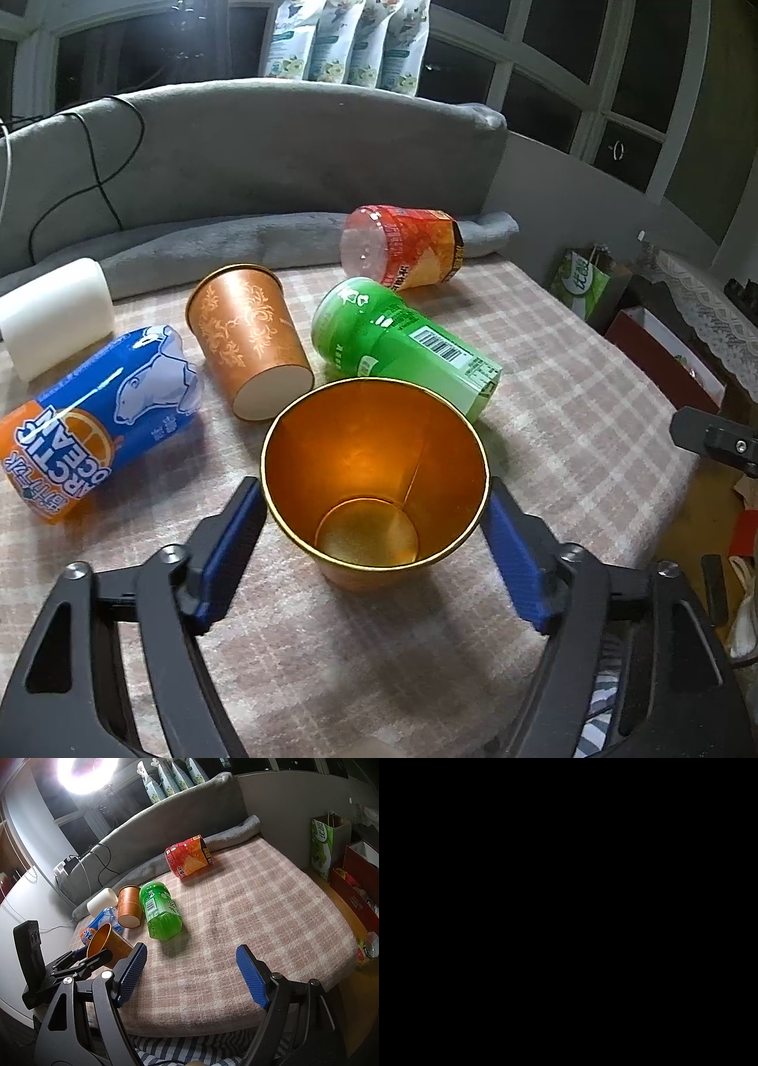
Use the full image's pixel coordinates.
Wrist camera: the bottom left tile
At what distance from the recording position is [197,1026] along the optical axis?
14.1cm

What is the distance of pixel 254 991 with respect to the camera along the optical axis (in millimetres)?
74

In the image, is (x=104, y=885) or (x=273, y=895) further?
(x=104, y=885)

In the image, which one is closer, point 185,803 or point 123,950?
point 123,950

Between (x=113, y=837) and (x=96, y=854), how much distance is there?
0.095m

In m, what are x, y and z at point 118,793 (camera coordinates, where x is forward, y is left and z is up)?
(0.807, 0.582, 0.942)

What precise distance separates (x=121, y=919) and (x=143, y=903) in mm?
74

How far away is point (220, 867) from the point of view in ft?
1.083

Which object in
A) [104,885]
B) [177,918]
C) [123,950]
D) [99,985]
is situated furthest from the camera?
[104,885]

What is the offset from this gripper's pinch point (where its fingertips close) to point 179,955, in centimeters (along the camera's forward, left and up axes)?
(9.2, 1.8, -3.8)

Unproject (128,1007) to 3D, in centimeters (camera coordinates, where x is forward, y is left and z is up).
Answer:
(18.8, 10.4, -16.7)

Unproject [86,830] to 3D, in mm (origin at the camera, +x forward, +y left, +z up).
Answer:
(854, 862, 645)

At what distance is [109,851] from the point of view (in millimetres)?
415

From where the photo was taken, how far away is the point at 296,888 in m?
0.195

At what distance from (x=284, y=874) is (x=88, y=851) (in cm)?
121.6

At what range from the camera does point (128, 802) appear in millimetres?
892

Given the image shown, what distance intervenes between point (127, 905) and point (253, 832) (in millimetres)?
372

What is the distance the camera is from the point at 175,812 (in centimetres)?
35.5

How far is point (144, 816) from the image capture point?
0.354 metres

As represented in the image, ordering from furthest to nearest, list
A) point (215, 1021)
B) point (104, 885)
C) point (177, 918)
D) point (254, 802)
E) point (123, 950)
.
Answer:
point (104, 885)
point (254, 802)
point (177, 918)
point (123, 950)
point (215, 1021)

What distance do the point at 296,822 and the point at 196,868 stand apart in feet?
1.425

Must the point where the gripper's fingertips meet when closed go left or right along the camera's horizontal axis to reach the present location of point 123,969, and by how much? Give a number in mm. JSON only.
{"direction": "left", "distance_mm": 43}

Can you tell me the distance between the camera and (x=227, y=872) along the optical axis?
12.18 inches

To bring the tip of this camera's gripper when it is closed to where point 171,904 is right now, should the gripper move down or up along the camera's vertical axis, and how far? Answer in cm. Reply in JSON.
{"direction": "up", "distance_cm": 4.3}

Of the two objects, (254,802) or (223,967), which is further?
(254,802)

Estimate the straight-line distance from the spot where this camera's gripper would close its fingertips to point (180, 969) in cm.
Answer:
9.3

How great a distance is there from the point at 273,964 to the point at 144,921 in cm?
27.4
